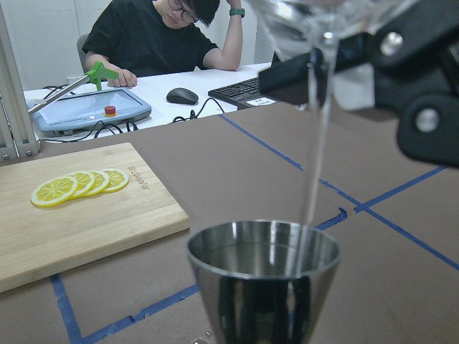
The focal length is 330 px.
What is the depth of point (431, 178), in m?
0.569
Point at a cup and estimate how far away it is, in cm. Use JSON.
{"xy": [323, 17], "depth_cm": 8.5}
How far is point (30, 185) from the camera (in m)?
0.455
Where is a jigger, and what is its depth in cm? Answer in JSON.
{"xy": [263, 280], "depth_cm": 9.5}
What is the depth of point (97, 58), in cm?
134.8
